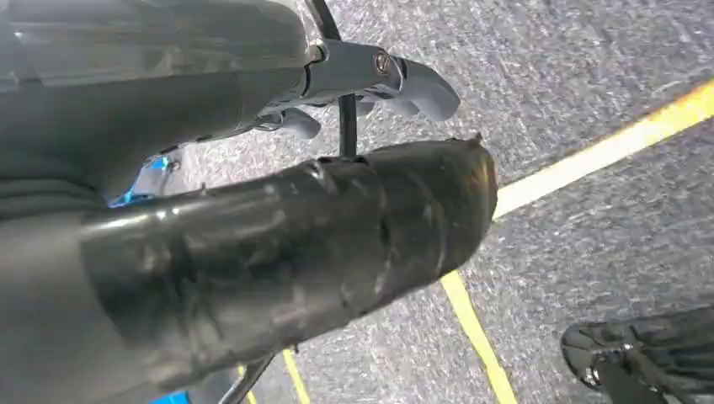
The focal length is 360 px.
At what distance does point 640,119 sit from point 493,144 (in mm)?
206

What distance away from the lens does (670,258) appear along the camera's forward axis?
49.8 centimetres

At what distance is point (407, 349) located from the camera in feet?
2.80

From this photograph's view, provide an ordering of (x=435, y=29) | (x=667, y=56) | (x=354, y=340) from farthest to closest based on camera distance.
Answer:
(x=354, y=340) > (x=435, y=29) > (x=667, y=56)

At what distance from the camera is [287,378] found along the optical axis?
4.085 ft

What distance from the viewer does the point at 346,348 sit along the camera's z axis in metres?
0.99

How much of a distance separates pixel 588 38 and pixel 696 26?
114mm

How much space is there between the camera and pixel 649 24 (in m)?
0.46

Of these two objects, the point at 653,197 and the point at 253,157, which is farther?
the point at 253,157

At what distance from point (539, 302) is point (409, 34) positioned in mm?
546

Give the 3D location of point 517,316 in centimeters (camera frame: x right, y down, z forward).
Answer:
(28.4, 20.9, 66.2)

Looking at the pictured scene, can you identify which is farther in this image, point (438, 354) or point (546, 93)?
point (438, 354)

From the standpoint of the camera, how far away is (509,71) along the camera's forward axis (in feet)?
1.92

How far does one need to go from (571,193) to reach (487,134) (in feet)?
0.55

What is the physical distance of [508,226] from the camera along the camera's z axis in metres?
0.64

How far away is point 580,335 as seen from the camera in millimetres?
583

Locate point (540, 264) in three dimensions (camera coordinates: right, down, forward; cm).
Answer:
(30.4, 10.5, 61.7)

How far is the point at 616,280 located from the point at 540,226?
0.13 meters

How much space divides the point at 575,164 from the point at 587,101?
0.308 feet

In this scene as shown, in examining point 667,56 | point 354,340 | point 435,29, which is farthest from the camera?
point 354,340

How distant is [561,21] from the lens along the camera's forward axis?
52.5cm

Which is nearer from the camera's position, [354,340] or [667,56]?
[667,56]

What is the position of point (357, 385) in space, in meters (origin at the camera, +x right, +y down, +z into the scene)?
(-0.016, 0.507, 1.000)
